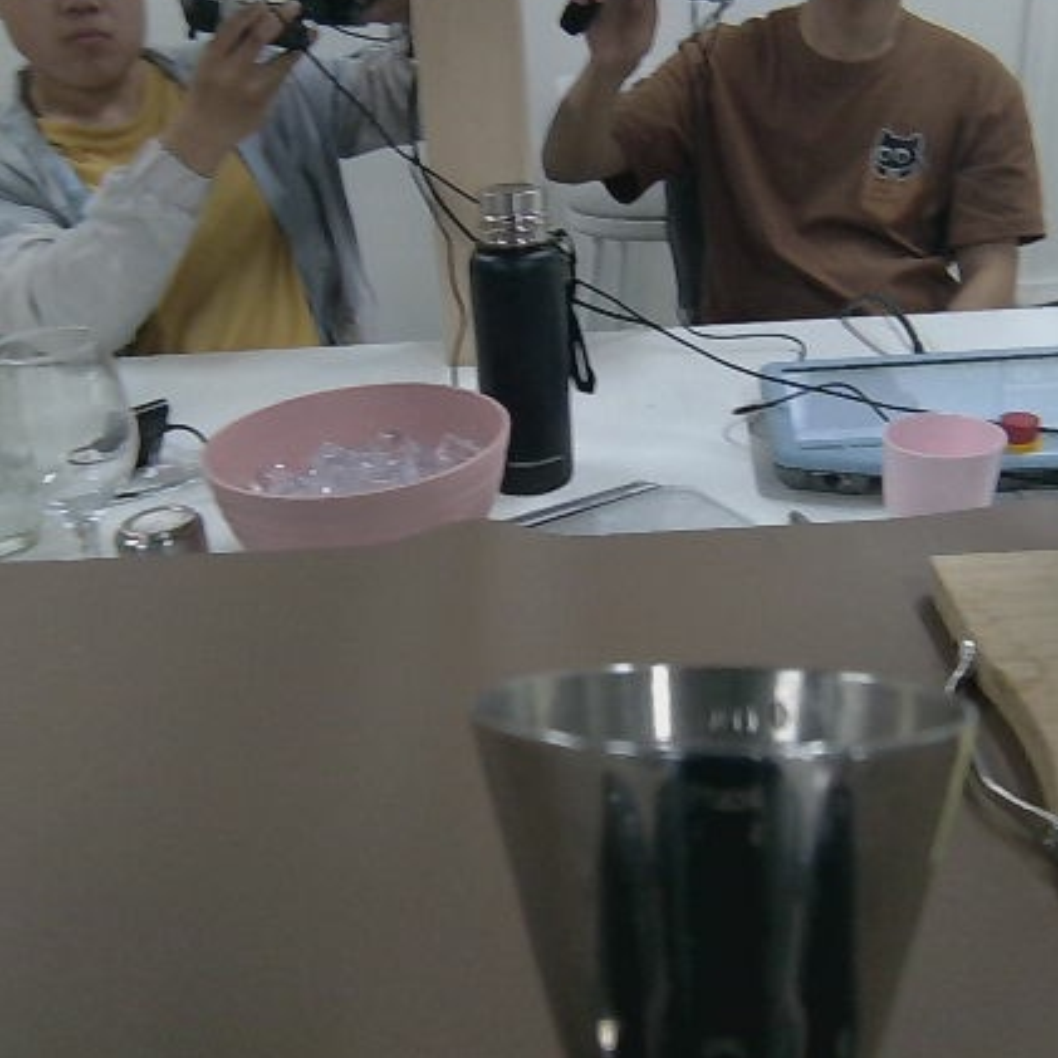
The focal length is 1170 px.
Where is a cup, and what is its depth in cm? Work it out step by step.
Pixel: (719, 835)
Endpoints: (516, 877), (926, 877)
Size in pixels = 926 − 516 = 410 px
Actual size ≈ 5.0 cm
Distance from the camera = focal length × actual size / size in pixels = 1170 × 5.0 / 410 = 14.3 cm
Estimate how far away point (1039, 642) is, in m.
0.447
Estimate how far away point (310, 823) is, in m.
0.407
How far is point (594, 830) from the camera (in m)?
0.135
